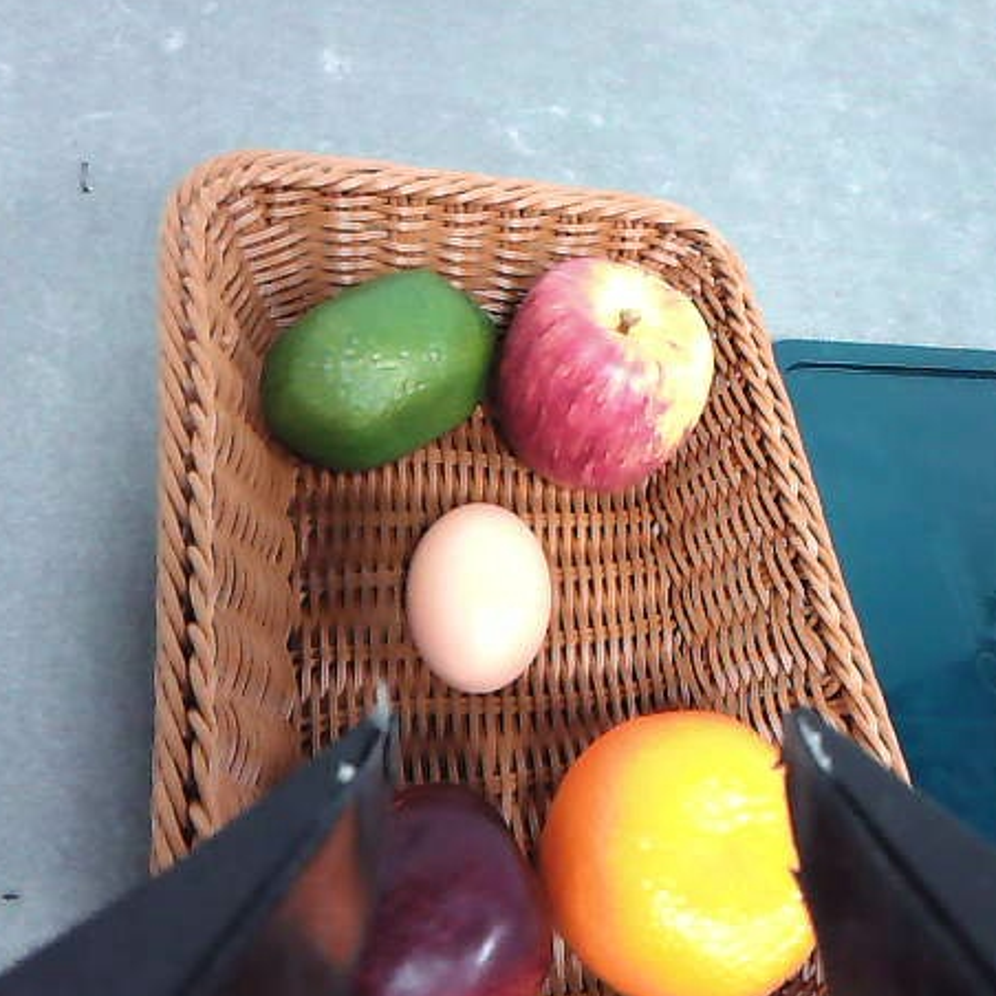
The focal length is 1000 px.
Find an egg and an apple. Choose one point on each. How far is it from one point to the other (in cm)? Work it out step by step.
Egg: pixel (481, 596), depth ≈ 29.2 cm
Apple: pixel (607, 373), depth ≈ 31.0 cm
Offset across the image ≈ 7.7 cm
Depth offset = 31.0 - 29.2 = 1.8 cm
Distance = √(offset across the image² + depth offset²) = √(7.7² + 1.8²) = 7.9 cm
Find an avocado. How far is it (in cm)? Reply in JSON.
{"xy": [380, 369], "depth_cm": 30.1}
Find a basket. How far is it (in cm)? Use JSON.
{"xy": [228, 525], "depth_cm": 27.2}
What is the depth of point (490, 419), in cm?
36.6
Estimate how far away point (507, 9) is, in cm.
50.2
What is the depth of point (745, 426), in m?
0.348
